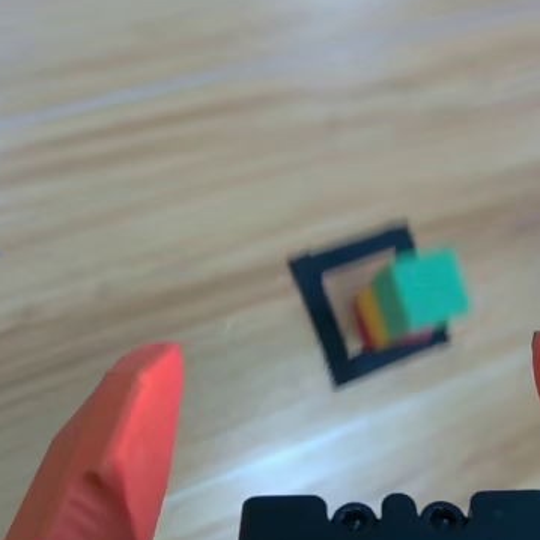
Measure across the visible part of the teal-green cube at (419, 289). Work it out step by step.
Actual span ≈ 5.6 cm
Edge pixels: (378, 303), (463, 276)
Span in the image = √((463 - 378)² + (303 - 276)²) = 89 px
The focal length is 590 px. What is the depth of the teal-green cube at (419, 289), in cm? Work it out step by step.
Depth = focal length × actual span / span in the image = 590 × 5.6 / 89 = 37.1 cm
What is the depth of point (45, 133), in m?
0.417
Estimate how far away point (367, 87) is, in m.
0.479
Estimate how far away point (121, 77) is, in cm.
43.6
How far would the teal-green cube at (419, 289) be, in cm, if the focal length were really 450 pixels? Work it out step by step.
Depth = focal length × actual span / span in the image = 450 × 5.6 / 89 = 28.3 cm
